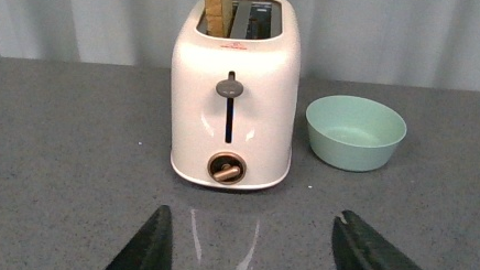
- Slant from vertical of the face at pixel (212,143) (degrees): 2°
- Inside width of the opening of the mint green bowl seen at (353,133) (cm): 12 centimetres
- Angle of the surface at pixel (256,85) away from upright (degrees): 7°
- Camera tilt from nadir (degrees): 58°
